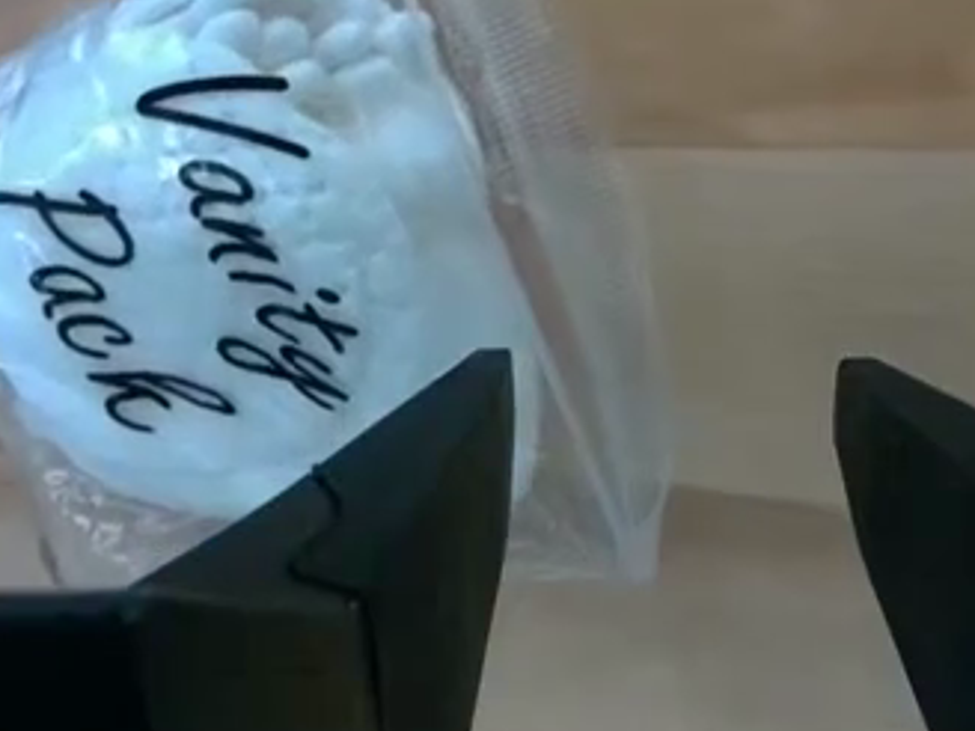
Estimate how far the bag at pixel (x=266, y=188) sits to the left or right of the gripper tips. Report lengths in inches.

Probably 2.1 inches to the left.

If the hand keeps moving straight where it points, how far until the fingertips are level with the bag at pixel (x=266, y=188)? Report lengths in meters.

0.024 meters from the fingertips.

